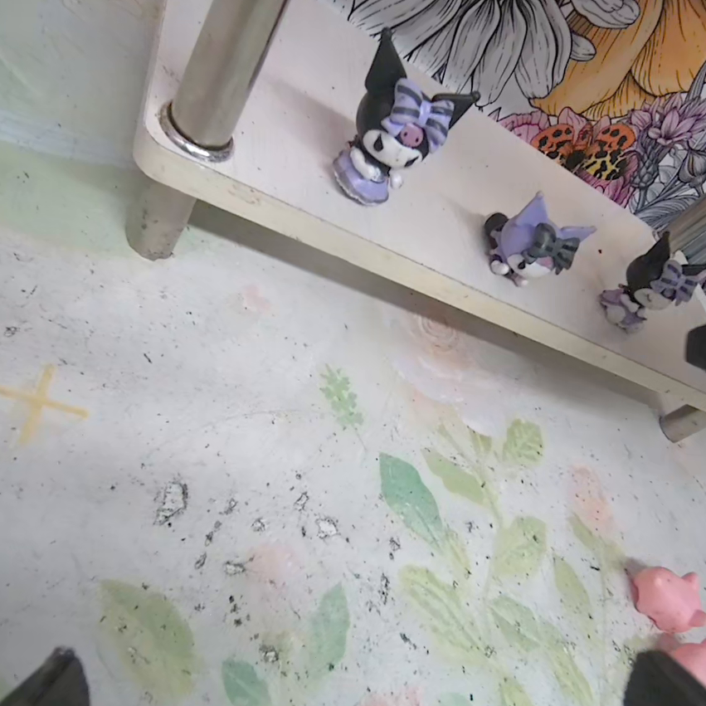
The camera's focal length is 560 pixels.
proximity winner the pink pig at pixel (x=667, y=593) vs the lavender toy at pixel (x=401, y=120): lavender toy
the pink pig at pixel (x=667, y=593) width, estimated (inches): 1.5
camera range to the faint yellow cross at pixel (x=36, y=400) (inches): 8.2
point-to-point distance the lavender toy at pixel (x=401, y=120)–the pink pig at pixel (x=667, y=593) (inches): 11.9
